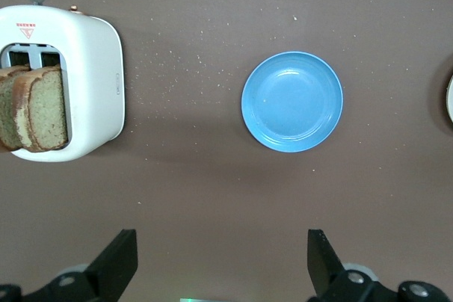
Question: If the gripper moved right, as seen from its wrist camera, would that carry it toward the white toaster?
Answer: No.

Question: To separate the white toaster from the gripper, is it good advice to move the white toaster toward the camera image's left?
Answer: Yes.

